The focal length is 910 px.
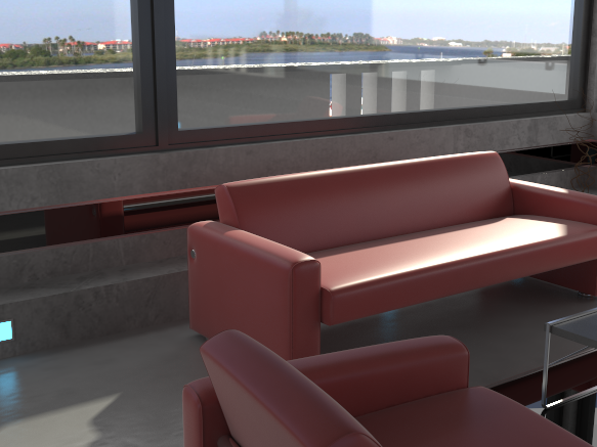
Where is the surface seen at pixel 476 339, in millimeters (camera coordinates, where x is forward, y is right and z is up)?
(5174, 1025, -665)

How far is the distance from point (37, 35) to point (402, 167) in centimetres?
232

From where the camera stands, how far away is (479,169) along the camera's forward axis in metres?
6.12

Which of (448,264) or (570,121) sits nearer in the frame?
(448,264)

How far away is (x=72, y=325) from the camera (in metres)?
5.13

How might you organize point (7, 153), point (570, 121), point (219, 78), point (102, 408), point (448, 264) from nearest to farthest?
point (102, 408) < point (448, 264) < point (7, 153) < point (219, 78) < point (570, 121)

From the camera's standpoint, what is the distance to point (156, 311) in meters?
5.42

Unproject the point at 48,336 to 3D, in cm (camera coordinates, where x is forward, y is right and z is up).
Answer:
(505, -137, -62)

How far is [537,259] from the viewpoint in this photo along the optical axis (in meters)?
5.25

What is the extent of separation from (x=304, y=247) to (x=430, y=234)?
82 centimetres

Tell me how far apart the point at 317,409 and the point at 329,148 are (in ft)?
14.0

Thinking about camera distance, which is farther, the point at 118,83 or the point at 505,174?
the point at 505,174

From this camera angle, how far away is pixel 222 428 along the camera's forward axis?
2.85 meters

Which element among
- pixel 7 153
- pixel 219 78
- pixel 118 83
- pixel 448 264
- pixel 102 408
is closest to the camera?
pixel 102 408

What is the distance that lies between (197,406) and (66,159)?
2875mm

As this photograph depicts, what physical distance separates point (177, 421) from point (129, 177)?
1.86 m

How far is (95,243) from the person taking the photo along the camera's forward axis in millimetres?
5462

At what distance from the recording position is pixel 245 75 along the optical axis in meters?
6.02

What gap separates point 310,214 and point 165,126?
112cm

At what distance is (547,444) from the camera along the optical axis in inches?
110

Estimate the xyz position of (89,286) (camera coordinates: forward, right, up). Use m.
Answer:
(5.17, -1.17, -0.36)

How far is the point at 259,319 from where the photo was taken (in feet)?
15.0
